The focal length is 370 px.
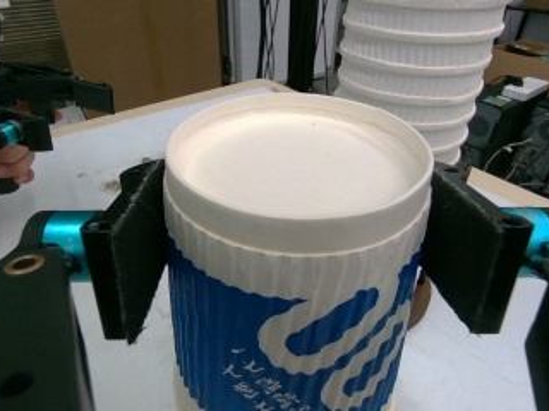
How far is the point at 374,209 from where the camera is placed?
68 mm

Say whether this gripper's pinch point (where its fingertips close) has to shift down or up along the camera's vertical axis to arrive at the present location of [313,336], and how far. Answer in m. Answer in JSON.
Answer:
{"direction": "down", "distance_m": 0.018}

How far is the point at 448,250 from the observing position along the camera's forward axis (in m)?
0.09

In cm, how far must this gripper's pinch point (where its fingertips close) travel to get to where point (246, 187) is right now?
3.9

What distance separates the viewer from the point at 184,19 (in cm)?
180.7

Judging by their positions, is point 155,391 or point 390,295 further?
point 155,391

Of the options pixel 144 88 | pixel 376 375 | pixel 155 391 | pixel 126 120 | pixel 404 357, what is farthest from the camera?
pixel 144 88

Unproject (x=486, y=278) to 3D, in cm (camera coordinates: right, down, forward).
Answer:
(4.3, 1.5, 7.8)

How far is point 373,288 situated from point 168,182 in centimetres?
4.8

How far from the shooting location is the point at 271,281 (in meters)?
0.07

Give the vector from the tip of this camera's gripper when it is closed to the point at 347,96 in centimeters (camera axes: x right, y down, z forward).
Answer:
(3.6, -6.9, 9.7)

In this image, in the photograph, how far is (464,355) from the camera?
0.26 metres

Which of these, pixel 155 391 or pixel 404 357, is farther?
pixel 404 357

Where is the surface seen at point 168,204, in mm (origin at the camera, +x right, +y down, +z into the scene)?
(-23, 0, 80)

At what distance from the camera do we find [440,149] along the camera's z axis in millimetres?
202

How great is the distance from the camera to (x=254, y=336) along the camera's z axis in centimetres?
7.7

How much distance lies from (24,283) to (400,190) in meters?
0.07

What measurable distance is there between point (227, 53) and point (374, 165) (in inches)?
84.31

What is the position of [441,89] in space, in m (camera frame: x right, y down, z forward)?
(0.081, -0.056, 0.184)

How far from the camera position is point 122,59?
1.77 meters

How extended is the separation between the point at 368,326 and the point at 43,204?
0.41 meters

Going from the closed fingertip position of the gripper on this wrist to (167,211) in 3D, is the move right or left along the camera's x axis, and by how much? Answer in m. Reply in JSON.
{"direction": "left", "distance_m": 0.028}

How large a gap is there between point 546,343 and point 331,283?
0.136 ft

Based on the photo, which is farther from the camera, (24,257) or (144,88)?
(144,88)

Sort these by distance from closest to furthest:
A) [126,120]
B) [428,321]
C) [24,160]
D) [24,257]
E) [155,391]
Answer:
[24,257], [155,391], [428,321], [24,160], [126,120]

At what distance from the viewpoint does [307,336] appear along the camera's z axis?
76 mm

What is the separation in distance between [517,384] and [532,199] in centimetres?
24.7
